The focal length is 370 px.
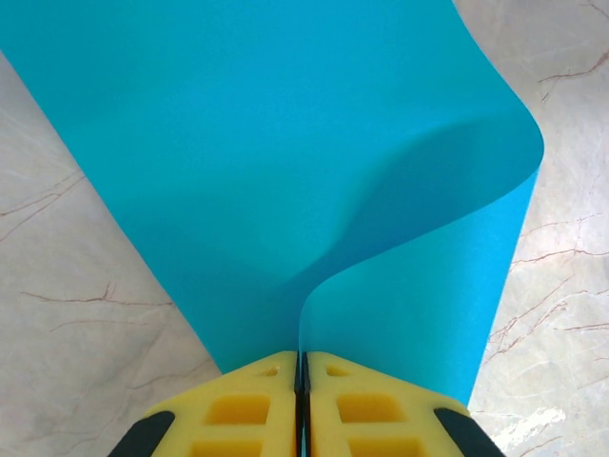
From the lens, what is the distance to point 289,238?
0.091m

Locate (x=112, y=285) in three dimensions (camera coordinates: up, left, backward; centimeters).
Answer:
(-1.2, 4.2, -8.3)

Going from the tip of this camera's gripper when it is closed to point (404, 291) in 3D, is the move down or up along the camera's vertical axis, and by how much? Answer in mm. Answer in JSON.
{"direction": "up", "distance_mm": 19}

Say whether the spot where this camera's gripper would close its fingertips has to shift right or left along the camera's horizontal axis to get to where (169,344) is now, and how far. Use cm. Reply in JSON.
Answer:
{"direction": "left", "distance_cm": 3.1}

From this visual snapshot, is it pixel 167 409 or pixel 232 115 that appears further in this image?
pixel 232 115

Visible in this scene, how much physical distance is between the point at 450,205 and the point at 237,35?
6.8 centimetres

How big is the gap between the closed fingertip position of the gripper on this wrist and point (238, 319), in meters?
0.021

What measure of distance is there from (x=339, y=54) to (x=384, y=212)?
1.60 inches

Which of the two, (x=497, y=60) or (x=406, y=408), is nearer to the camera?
(x=406, y=408)

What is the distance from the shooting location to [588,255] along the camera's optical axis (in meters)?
0.112

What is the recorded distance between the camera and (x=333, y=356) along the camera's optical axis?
84 millimetres

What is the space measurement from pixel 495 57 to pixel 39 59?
0.361 ft

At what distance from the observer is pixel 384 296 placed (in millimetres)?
98

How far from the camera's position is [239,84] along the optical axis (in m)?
0.086

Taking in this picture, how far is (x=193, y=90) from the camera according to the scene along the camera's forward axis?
8.4cm

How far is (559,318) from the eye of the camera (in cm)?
11.1

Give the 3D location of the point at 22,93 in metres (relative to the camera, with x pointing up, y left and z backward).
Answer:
(0.028, 0.058, -0.077)

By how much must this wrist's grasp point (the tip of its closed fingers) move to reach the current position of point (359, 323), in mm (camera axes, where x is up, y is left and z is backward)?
(11, -15, -4)

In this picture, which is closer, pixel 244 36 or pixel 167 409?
pixel 167 409

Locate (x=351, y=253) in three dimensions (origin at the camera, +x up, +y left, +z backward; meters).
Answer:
(-0.006, -0.013, -0.095)

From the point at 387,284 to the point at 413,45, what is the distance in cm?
6.1

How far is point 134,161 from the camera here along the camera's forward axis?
82 mm

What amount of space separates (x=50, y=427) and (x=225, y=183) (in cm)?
6.7

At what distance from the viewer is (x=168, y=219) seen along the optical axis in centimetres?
8.5
